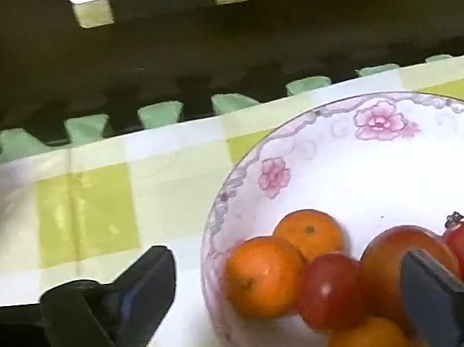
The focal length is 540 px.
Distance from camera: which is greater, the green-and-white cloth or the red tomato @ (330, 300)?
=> the green-and-white cloth
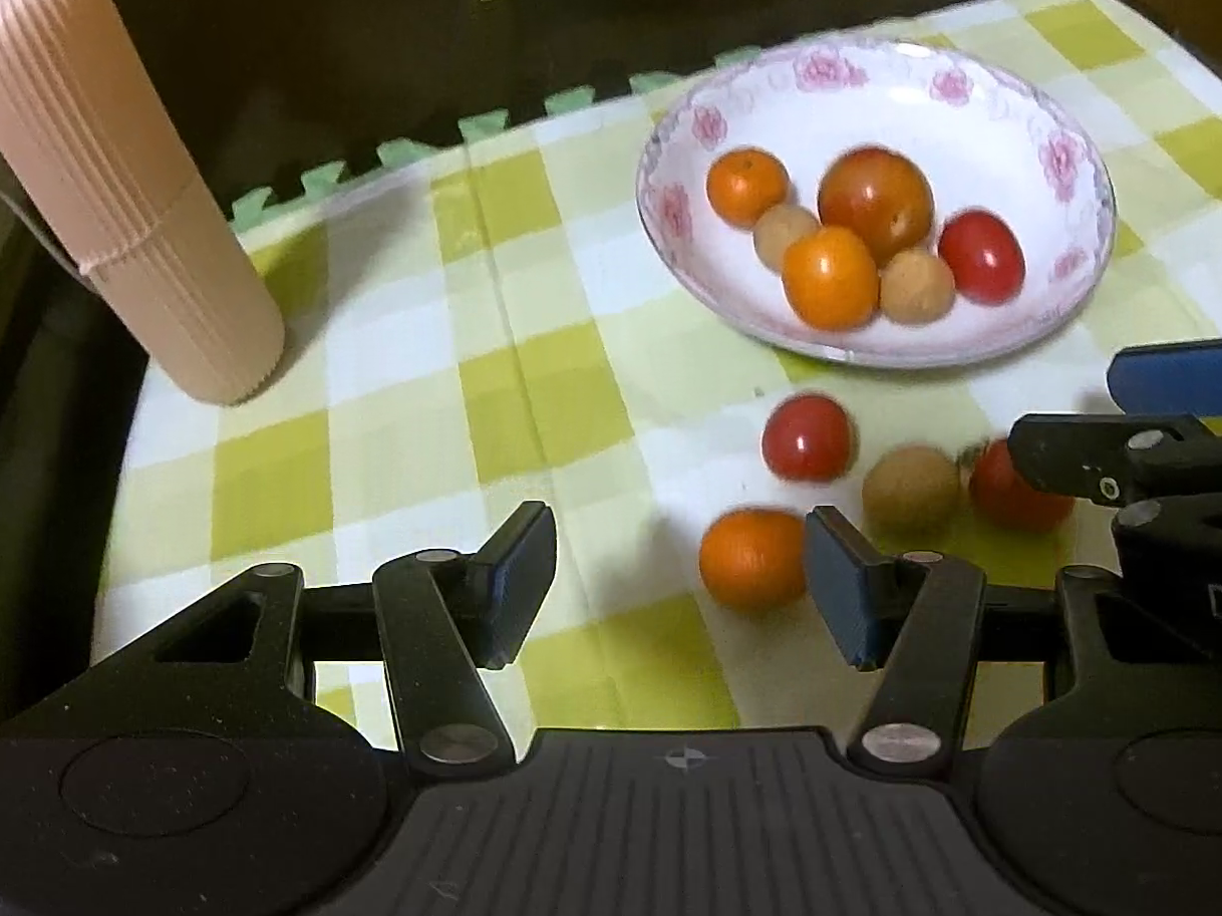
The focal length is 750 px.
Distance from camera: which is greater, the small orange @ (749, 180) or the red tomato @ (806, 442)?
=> the small orange
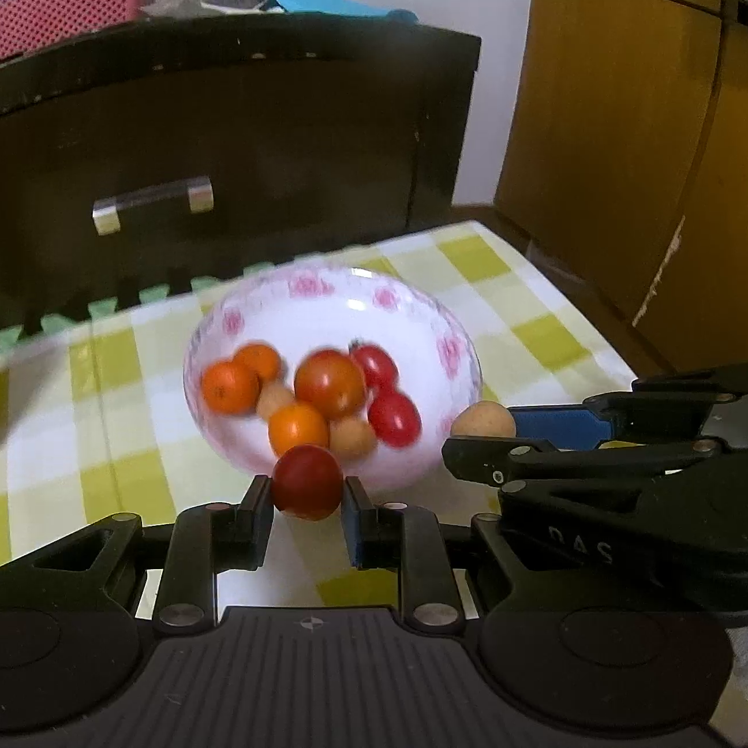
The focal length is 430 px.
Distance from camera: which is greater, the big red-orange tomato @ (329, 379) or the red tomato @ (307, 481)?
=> the big red-orange tomato
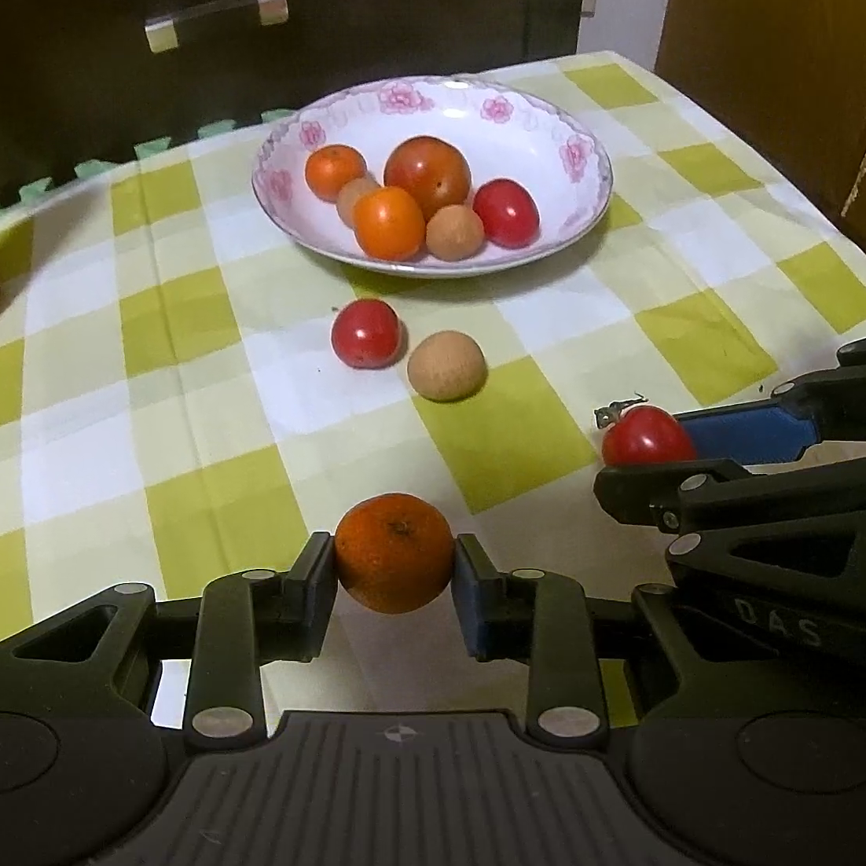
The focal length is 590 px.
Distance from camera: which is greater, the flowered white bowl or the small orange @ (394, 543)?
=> the flowered white bowl
